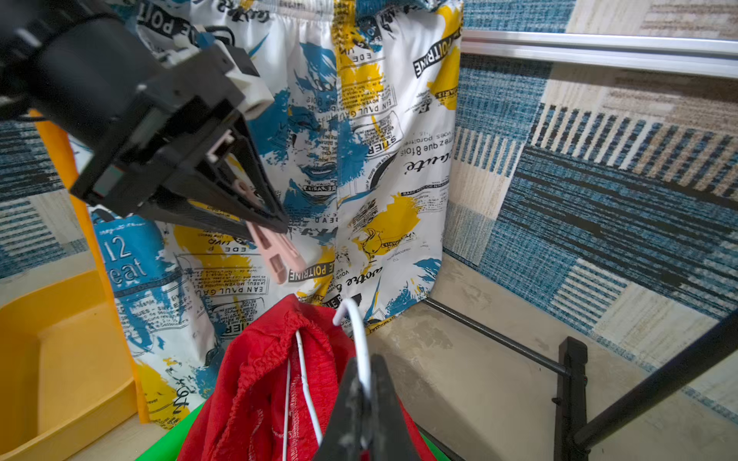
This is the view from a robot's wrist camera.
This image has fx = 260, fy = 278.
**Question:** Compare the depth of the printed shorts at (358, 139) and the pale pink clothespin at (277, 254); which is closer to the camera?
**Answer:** pale pink clothespin

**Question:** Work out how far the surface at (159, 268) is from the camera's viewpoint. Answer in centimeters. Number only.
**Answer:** 24.0

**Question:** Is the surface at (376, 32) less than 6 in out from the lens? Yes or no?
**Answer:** no

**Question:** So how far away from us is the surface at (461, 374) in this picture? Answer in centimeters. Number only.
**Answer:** 37.8

